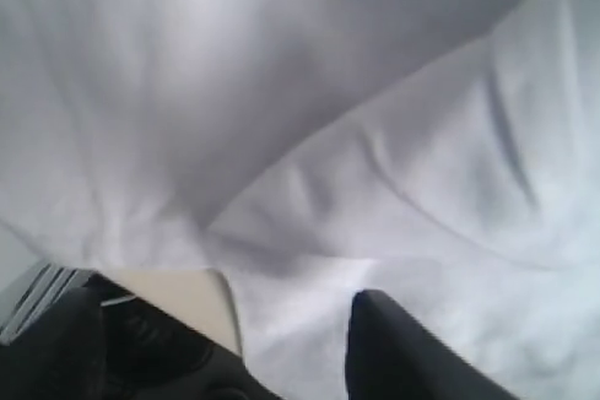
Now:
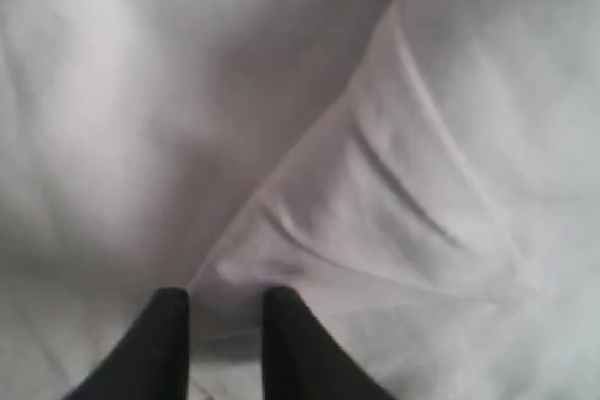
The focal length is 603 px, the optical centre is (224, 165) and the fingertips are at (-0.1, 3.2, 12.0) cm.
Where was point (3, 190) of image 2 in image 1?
[109, 27]
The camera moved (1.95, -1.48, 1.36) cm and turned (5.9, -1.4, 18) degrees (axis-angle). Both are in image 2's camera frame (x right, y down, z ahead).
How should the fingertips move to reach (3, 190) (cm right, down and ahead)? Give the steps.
Match in image 1: (109, 27)
Lens distortion: small
Corrected for the turn = (109, 27) rotated by (-5.9, 1.4, -18) degrees = (99, 129)
Parallax in x = 99 - 3 = 96 px
Pixels from centre = 99 - 224 = -125 px
Depth = (focal length · move right - pixels from centre · move ahead) / parallax = (603 · 1.95 - (-125) · 1.36) / 96 = (1175.85 - (-170)) / 96 = 1345.85 / 96 = 14.0 cm
Right of the camera = (x - centre x) · depth / focal length = (3 - 224) · 14.0 / 603 = -5.1 cm
Down from the camera = (y - centre y) · depth / focal length = (190 - 165) · 14.0 / 603 = 0.6 cm
From the fingertips = (right, down, depth) - fingertips = (-5.1, 0.6, 14.0) - (-0.1, 3.2, 12.0) = (-5.0, -2.6, 2.0) cm
Between the fingers? no
